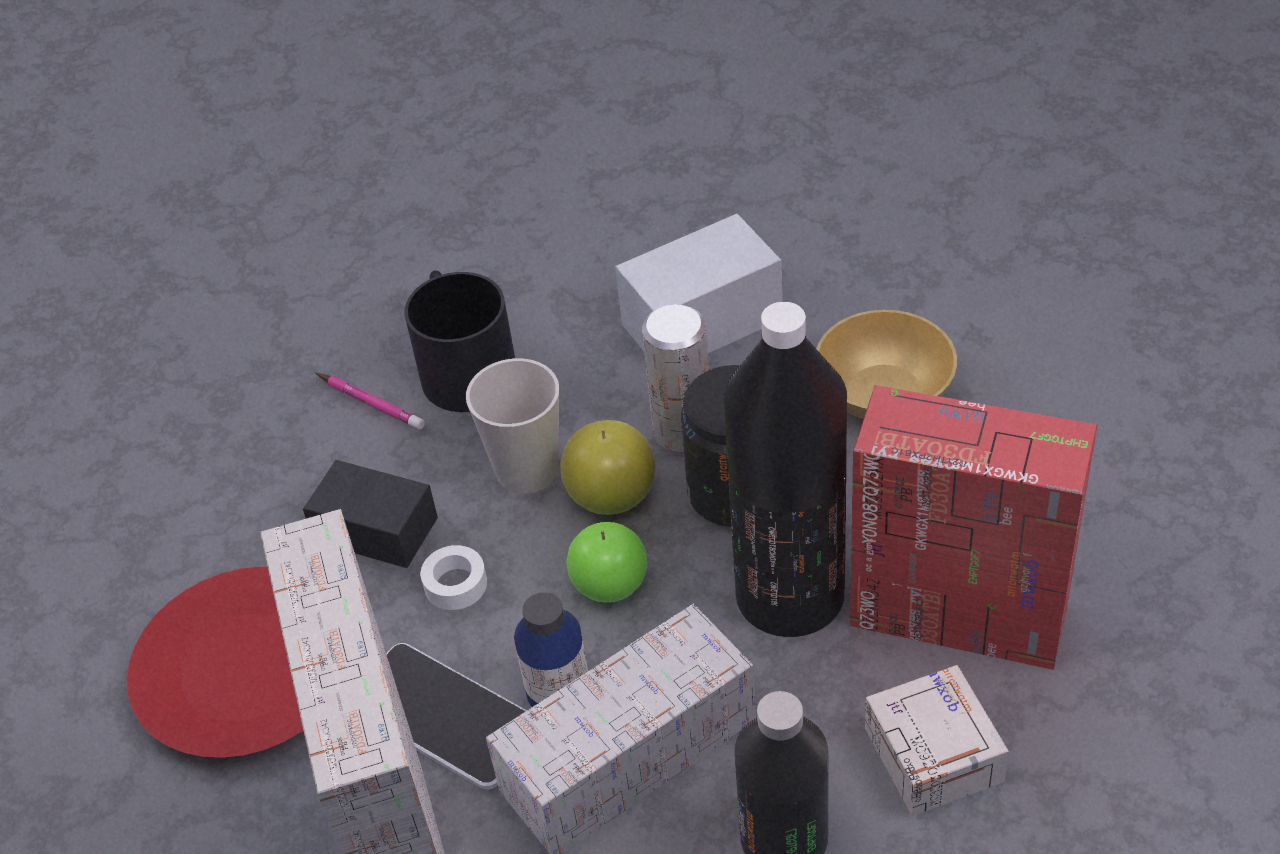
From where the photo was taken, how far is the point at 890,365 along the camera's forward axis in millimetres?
1602

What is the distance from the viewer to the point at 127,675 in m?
1.423

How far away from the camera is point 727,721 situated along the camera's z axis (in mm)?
1339

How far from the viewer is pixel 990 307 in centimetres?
164.9

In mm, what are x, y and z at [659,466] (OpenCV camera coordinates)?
(17, 34, 1549)

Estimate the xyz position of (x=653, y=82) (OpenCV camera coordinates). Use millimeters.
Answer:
(14, -370, 1918)

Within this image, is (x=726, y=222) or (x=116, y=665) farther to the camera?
(x=726, y=222)

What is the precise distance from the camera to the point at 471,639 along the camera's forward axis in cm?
144.0

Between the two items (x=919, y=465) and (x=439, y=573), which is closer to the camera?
(x=919, y=465)

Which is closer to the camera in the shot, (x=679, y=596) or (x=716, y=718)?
(x=716, y=718)

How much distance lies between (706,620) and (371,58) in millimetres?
920

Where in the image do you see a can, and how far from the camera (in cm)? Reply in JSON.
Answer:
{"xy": [672, 366], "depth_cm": 147.5}

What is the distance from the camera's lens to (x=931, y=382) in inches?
62.00

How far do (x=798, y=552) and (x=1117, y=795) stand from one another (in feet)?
0.952

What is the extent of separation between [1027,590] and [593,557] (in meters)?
0.337

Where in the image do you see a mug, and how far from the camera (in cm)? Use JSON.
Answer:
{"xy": [455, 318], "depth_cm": 164.1}

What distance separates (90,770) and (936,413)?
70.2 centimetres

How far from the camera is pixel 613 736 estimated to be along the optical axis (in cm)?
127.9

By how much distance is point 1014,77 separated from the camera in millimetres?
1876
